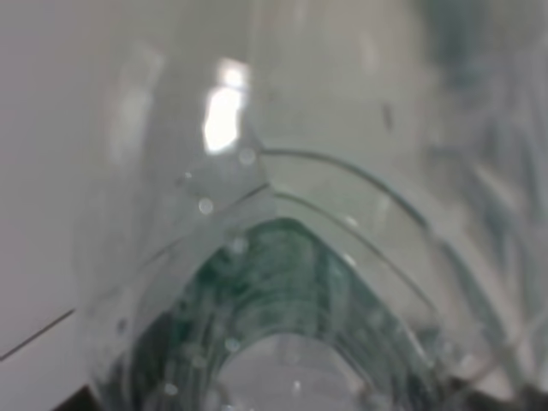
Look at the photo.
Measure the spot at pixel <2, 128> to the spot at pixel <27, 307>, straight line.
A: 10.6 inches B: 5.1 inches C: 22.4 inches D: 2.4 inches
B
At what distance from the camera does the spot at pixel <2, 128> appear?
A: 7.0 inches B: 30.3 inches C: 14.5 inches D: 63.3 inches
C
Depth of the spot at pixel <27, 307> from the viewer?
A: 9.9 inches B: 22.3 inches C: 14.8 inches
C
